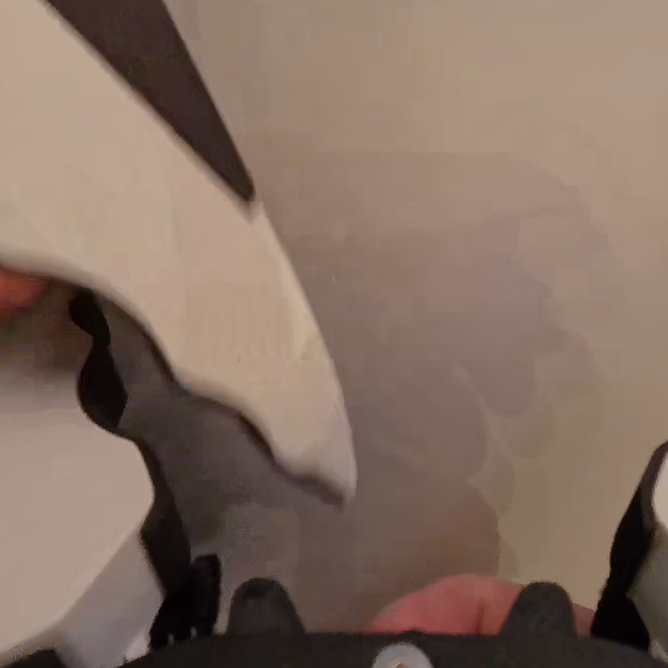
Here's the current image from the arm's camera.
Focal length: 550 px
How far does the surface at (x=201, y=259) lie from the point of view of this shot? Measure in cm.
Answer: 8.0
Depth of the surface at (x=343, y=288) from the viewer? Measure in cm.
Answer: 17.1
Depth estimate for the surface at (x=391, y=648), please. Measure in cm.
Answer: 5.3
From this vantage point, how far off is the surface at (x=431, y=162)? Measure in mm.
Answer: 178
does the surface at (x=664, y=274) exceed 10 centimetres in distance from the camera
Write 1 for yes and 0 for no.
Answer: 1
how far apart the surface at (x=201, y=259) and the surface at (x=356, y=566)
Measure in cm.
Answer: 11.0
